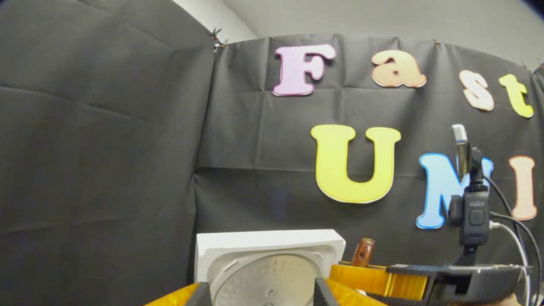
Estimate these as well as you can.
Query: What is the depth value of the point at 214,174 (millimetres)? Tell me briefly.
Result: The point at 214,174 has a depth from the camera of 999 mm.
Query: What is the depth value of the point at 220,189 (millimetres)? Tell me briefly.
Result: The point at 220,189 has a depth from the camera of 970 mm.
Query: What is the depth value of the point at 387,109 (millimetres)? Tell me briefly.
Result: The point at 387,109 has a depth from the camera of 915 mm.
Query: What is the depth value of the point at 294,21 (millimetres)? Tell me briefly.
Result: The point at 294,21 has a depth from the camera of 2415 mm.
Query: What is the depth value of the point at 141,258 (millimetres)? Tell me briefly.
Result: The point at 141,258 has a depth from the camera of 678 mm.
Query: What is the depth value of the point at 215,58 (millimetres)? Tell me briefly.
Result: The point at 215,58 has a depth from the camera of 1261 mm.
